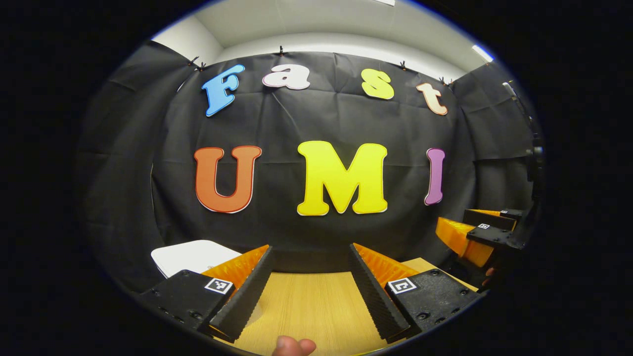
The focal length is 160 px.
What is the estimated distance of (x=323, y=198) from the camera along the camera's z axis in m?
0.554

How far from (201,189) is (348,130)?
0.658 metres

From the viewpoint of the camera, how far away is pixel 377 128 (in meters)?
0.597

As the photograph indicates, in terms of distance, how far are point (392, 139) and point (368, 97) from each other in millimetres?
257

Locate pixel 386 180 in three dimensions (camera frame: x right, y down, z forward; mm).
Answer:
(278, -5, 569)

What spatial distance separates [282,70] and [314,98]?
0.270m

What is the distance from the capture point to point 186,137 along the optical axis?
1.723ft

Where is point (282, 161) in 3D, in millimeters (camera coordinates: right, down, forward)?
(-119, -82, 556)

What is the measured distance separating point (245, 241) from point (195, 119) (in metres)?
0.671

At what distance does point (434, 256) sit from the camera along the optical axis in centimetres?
59.8

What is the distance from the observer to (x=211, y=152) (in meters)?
0.539

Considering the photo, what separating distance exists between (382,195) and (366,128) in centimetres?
31.0

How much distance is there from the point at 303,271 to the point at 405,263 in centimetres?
51.7

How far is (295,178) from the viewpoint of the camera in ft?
1.812

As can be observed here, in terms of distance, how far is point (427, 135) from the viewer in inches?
22.67

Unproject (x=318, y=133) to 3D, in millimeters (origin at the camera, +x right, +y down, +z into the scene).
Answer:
(14, -210, 576)

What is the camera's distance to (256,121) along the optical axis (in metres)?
0.563

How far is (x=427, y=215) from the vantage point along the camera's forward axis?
579mm
